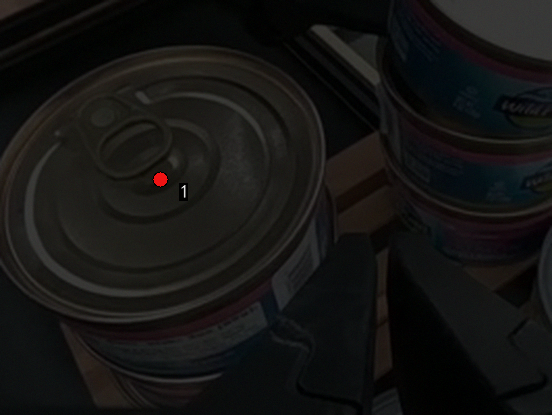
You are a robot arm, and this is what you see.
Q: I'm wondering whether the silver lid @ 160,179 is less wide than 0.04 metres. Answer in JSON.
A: {"estimate": false}
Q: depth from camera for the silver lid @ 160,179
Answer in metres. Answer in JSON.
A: {"estimate_m": 0.170}
